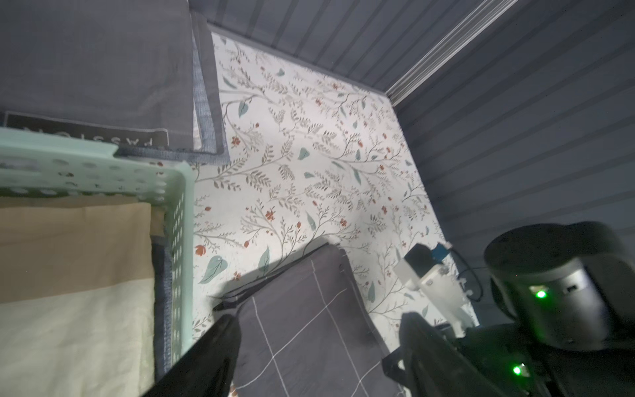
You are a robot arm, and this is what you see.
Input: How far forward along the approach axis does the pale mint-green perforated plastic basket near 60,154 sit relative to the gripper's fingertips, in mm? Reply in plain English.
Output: 86 millimeters along the approach axis.
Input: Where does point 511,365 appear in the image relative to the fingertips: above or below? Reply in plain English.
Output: Point 511,365 appears below the fingertips in the image.
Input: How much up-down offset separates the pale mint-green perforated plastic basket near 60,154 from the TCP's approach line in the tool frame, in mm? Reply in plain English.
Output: 44 millimeters up.
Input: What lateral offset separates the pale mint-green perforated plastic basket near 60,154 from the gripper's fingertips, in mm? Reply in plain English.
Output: 175 millimeters left to line up with the pale mint-green perforated plastic basket near 60,154.
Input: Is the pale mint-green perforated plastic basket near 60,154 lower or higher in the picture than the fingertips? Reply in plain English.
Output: In the picture, the pale mint-green perforated plastic basket near 60,154 appears higher than the fingertips.
